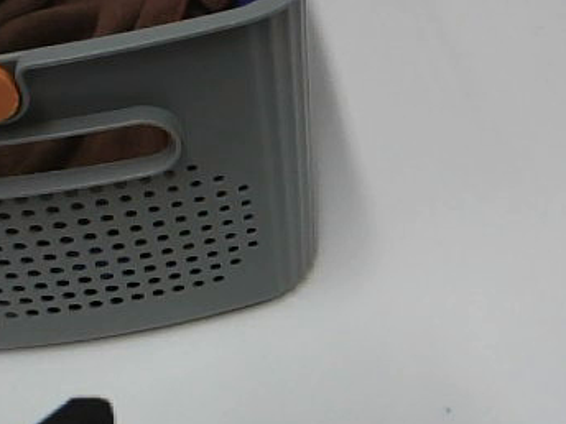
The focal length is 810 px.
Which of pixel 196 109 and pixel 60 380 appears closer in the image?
pixel 196 109

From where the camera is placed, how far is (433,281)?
45.4 centimetres

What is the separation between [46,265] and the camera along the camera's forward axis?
38.7cm

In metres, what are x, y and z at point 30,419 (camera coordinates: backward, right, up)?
(-0.417, -0.126, -0.104)

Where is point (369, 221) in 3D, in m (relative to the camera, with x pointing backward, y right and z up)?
(-0.490, 0.053, -0.005)

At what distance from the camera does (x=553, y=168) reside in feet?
1.666

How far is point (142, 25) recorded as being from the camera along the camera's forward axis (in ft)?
1.465

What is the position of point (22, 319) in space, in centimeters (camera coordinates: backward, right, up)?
(-41.8, -13.0, -5.4)

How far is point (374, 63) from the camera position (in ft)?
1.957

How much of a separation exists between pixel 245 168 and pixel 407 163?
18.4cm

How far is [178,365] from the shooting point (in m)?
0.431

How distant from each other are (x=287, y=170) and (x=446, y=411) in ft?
0.474

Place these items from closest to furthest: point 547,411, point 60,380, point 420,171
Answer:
point 547,411, point 60,380, point 420,171

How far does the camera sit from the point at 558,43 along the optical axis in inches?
23.44

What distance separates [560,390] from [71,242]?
24.8cm

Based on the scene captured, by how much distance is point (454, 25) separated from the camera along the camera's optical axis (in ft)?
2.037

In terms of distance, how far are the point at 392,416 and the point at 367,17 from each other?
0.350m

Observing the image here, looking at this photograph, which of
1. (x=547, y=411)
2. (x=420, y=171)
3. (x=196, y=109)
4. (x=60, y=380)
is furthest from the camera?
(x=420, y=171)

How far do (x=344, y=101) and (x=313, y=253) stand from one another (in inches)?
5.94

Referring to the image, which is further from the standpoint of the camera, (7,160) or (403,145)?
(403,145)

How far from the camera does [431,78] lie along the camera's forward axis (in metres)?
0.579

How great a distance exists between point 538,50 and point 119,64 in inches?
15.10

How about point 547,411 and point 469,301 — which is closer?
point 547,411
